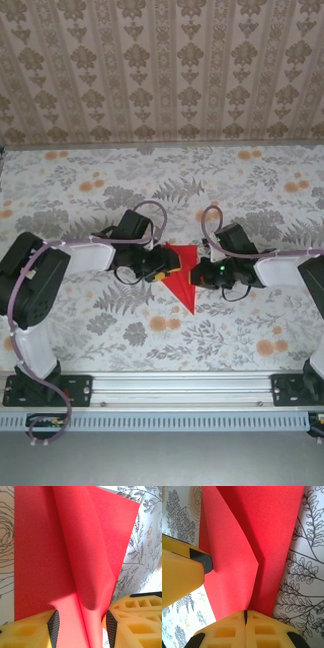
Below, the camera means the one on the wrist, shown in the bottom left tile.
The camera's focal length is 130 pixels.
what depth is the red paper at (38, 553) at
7.0 cm
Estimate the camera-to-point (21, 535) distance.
6.1 cm
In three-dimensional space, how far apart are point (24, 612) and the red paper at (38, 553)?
3.5 cm
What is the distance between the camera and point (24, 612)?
7.5 cm
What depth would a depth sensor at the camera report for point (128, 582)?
16.7 cm
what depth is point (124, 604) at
13.4 cm
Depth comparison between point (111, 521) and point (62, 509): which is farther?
point (111, 521)
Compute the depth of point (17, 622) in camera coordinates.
7.2 cm
